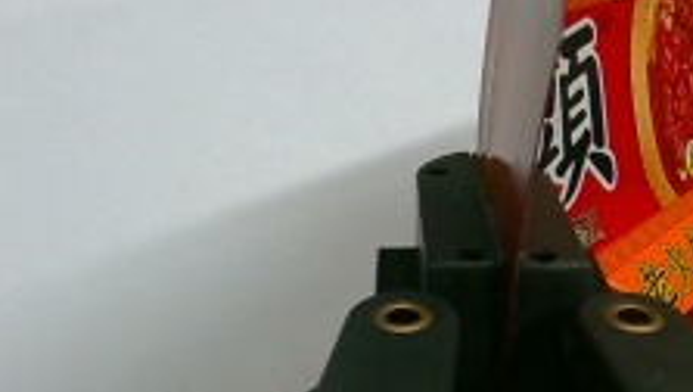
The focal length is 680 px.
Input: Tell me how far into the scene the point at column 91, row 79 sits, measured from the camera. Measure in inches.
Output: approx. 10.3 in
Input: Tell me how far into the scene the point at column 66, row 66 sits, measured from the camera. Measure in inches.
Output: approx. 10.4 in
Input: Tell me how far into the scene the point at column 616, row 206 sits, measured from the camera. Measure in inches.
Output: approx. 5.9 in
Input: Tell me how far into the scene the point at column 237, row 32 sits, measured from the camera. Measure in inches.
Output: approx. 11.5 in
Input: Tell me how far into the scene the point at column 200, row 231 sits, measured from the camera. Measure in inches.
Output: approx. 8.9 in
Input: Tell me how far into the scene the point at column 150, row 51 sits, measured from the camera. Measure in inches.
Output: approx. 10.9 in
